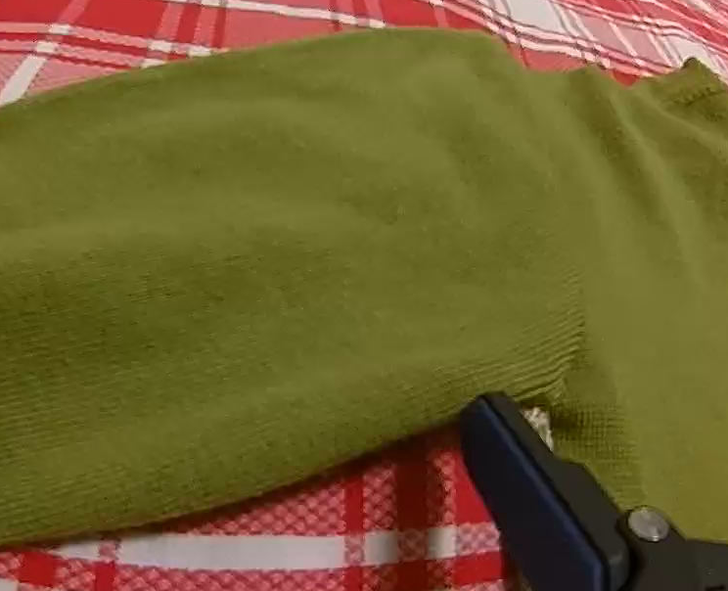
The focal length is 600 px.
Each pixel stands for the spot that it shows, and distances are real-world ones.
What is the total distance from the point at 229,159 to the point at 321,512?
90 mm

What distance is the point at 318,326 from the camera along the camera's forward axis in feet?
0.42

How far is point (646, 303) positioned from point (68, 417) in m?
0.17

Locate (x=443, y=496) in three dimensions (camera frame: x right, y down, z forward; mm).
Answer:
(19, 44, 125)

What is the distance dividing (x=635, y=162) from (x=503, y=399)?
160 millimetres

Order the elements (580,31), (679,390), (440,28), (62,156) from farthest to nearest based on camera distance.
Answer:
(580,31), (440,28), (679,390), (62,156)

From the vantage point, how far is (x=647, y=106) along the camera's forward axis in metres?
0.27

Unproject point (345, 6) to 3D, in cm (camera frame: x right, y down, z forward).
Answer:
(-0.3, -12.5, 24.0)

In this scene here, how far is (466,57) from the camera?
22.8 centimetres

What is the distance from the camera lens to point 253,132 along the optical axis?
0.516ft

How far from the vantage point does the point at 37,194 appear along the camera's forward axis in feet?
0.40

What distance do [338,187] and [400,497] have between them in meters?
0.08

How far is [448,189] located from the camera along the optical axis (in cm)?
16.8

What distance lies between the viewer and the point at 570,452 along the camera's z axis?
136mm

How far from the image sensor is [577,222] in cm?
18.3

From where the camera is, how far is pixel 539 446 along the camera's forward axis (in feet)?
0.33

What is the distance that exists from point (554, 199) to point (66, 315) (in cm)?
14.7

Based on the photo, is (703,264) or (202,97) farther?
(703,264)

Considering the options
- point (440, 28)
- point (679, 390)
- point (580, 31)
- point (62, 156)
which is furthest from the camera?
point (580, 31)

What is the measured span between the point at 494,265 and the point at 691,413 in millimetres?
79

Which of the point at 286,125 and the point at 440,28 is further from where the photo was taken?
the point at 440,28

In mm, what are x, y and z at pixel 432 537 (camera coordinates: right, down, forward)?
(17, 51, 119)

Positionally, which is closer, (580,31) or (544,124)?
(544,124)
